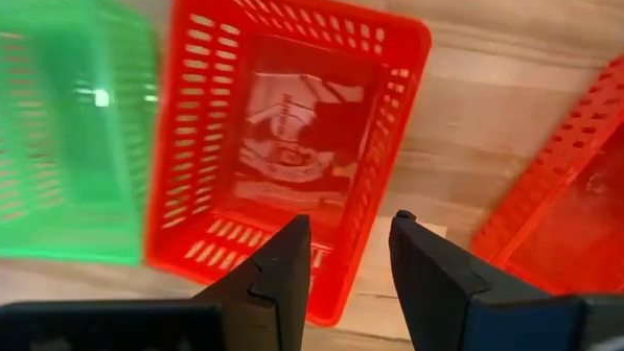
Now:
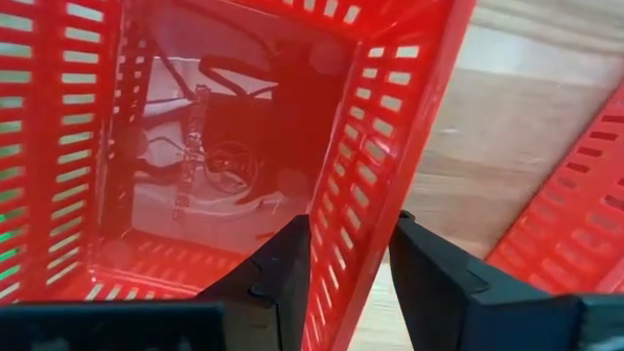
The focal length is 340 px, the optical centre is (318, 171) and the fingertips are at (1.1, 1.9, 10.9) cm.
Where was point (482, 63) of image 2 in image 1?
[482, 77]
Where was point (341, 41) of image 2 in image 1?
[375, 63]
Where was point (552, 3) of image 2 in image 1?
[525, 33]
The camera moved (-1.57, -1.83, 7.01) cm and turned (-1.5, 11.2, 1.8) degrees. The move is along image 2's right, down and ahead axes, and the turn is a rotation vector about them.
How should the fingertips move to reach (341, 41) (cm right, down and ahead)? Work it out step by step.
Match in image 1: (375, 63)
Lens distortion: small
Corrected for the turn = (375, 63) rotated by (1.5, -11.2, -1.8) degrees = (305, 54)
Parallax in x = 305 - 341 = -36 px
Pixels from centre = 305 - 318 = -13 px
Depth = (focal length * move right - pixels from centre * move ahead) / parallax = (340 * (-1.57) - (-13) * 7.01) / (-36) = (-533.8 - (-91.13)) / (-36) = -442.67 / (-36) = 12.3 cm
Right of the camera = (x - centre x) * depth / focal length = (341 - 318) * 12.3 / 340 = 0.8 cm
Down from the camera = (y - centre y) * depth / focal length = (41 - 171) * 12.3 / 340 = -4.7 cm
From the fingertips = (right, down, depth) - fingertips = (0.8, -4.7, 12.3) - (1.1, 1.9, 10.9) = (-0.3, -6.6, 1.4) cm
If I closed now, would that point be between the fingertips? no
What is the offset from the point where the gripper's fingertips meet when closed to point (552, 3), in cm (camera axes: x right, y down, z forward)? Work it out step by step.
Match in image 1: (525, 33)
Lens distortion: small
Corrected for the turn = (525, 33) rotated by (1.5, -11.2, -1.8) degrees = (440, 31)
Parallax in x = 440 - 552 = -112 px
Pixels from centre = 440 - 318 = 122 px
Depth = (focal length * move right - pixels from centre * move ahead) / parallax = (340 * (-1.57) - 122 * 7.01) / (-112) = (-533.8 - 855.22) / (-112) = -1389.02 / (-112) = 12.4 cm
Right of the camera: about 8.7 cm
Down from the camera: about -6.2 cm
From the fingertips = (right, down, depth) - fingertips = (8.7, -6.2, 12.4) - (1.1, 1.9, 10.9) = (7.6, -8.1, 1.5) cm
If I closed now, would that point be between the fingertips? no
